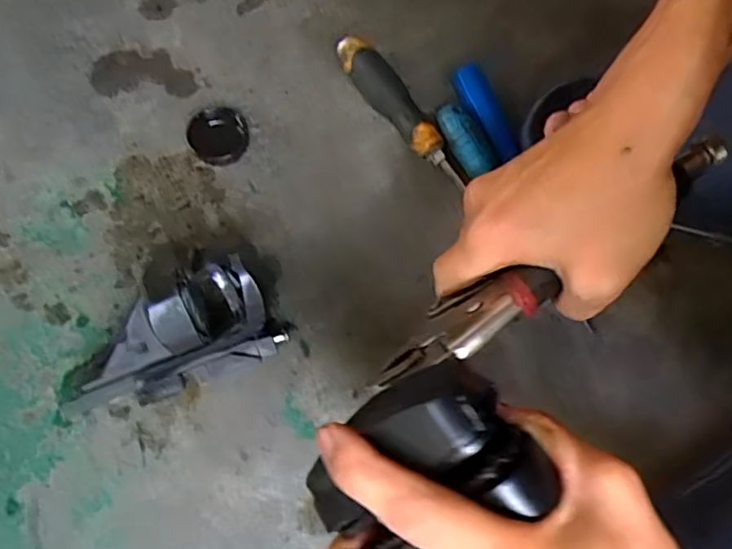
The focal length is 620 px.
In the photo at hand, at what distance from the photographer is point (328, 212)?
47.0 cm

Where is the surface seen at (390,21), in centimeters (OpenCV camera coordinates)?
(2.0, -20.8, 51.2)

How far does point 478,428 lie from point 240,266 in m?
0.189

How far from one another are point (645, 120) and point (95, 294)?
14.19 inches

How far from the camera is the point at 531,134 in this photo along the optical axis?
493 millimetres

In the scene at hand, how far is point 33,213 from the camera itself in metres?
0.454

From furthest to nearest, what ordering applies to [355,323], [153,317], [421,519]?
[355,323] → [153,317] → [421,519]

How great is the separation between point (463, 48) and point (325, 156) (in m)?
0.149

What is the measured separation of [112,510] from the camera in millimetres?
396

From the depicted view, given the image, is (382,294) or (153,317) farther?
(382,294)

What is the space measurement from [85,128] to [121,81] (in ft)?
0.157

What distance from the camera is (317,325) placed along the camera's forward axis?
444 millimetres

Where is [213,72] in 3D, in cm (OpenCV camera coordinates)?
(-12.3, -16.3, 50.1)

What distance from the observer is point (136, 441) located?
0.408 metres

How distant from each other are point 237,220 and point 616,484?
12.44 inches

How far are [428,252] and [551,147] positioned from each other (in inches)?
7.40

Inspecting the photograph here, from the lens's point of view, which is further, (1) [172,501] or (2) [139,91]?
(2) [139,91]

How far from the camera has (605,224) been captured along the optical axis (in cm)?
27.9

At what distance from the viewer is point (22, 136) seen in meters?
0.473

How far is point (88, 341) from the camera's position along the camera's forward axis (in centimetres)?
42.6

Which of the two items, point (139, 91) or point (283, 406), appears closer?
point (283, 406)

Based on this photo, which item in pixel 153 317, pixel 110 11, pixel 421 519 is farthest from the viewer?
pixel 110 11

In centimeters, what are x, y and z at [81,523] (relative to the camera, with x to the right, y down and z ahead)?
(-18.0, 15.7, 39.3)
